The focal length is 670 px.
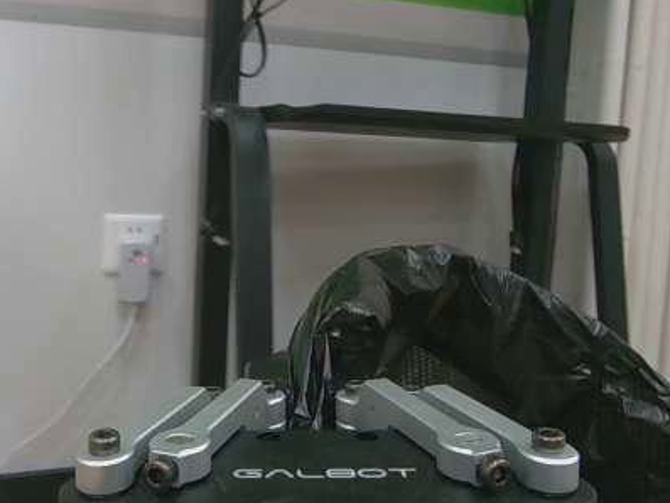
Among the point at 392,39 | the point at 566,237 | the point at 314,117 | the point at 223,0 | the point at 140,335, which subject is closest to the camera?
the point at 314,117

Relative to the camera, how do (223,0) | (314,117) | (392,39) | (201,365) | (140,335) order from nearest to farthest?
(314,117) < (223,0) < (201,365) < (140,335) < (392,39)

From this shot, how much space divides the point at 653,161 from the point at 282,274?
0.614 meters

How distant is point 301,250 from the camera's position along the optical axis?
1035 mm

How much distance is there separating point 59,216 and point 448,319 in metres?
0.733

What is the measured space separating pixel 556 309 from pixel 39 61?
78.0 centimetres

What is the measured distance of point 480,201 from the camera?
115.7 centimetres

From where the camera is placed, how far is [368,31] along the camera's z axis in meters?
1.021

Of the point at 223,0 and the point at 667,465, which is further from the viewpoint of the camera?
the point at 223,0

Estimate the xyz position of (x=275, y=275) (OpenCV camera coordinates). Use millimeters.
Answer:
(-93, 37, 1026)

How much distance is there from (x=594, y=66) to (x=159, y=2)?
67.8 cm

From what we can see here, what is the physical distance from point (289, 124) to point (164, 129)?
0.850 feet

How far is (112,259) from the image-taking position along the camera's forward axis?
35.92 inches

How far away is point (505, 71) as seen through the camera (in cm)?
113.5

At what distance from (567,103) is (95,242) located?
79.9 cm

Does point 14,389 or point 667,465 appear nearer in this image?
point 667,465

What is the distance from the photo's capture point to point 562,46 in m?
1.023

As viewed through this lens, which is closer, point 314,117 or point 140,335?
point 314,117

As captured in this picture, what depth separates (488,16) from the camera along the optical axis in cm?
110.4

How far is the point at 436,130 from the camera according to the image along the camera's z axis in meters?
0.781

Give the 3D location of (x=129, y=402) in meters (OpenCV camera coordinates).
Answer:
(-0.303, 0.222, 0.962)

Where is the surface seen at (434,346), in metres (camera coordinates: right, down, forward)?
(0.042, 0.041, 0.293)

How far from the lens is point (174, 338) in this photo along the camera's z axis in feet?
3.204
